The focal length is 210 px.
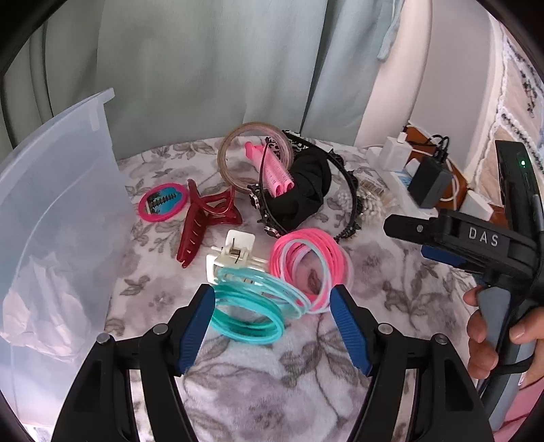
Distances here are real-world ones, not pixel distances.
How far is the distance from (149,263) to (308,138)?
0.339 metres

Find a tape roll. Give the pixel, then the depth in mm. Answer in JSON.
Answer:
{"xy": [255, 158], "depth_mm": 233}

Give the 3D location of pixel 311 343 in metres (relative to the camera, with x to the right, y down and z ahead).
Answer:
(0.033, 0.088, 0.151)

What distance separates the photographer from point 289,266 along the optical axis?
0.545 ft

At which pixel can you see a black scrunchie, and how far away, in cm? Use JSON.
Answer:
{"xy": [299, 193], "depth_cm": 19.7}

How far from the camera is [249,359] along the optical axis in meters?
0.142

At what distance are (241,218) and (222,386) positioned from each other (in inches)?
6.79

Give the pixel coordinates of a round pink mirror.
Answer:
(163, 202)

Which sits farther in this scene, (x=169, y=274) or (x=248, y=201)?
(x=248, y=201)

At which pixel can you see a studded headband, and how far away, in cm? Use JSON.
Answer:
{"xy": [353, 186], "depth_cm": 22.4}

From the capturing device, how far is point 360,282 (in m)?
0.188

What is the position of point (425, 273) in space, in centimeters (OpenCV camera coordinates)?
(18.2, 4.4, 19.5)

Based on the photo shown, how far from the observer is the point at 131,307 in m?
0.158

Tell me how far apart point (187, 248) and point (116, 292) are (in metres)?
0.095

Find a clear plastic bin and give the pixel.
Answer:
[51, 217]

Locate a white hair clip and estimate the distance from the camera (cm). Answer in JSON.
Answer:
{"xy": [234, 253], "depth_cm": 15.4}

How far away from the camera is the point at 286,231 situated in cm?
19.8

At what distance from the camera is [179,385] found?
0.122 metres

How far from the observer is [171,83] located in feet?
0.800

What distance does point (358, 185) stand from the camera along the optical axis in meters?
0.238

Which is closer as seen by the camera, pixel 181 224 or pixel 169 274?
pixel 169 274

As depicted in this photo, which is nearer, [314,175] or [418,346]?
[418,346]

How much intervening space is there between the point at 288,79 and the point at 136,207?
290 millimetres
